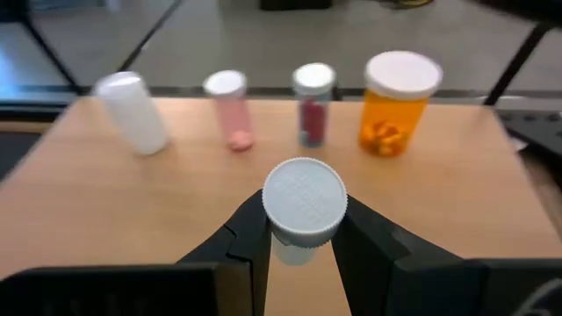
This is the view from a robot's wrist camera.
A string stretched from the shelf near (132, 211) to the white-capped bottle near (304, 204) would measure 16.6cm.
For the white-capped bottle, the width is 2.5cm.
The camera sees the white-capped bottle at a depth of 8.7cm.
